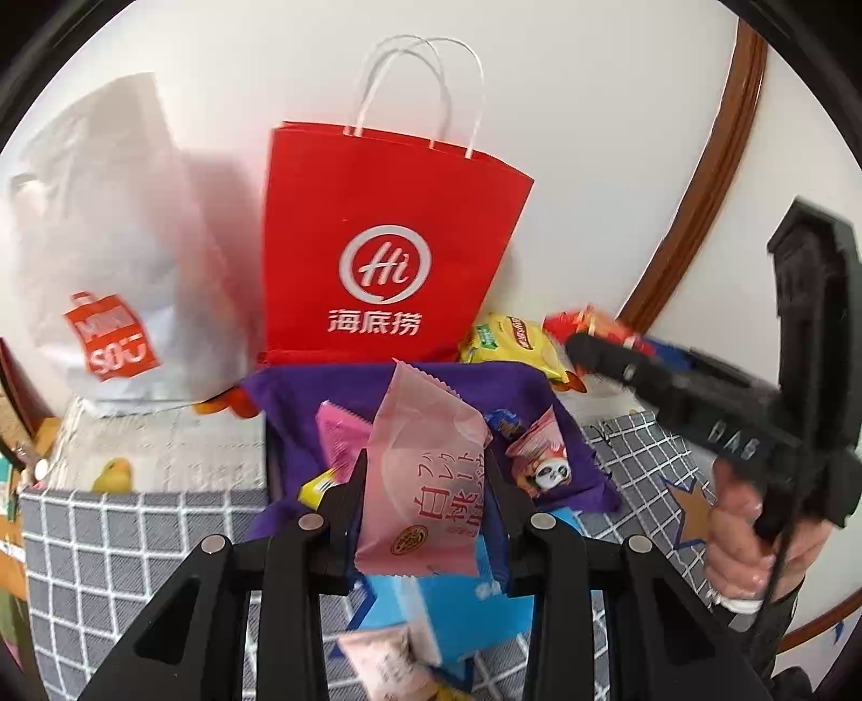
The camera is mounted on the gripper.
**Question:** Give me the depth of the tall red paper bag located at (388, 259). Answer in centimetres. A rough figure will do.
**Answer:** Estimated at 29 centimetres.

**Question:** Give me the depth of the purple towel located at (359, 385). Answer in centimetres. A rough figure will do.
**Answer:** Estimated at 36 centimetres.

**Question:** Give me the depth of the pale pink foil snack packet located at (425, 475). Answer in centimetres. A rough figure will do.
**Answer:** Estimated at 9 centimetres.

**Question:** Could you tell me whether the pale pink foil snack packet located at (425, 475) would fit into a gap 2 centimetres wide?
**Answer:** no

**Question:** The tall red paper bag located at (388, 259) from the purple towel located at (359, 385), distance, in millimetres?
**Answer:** Roughly 143 millimetres.

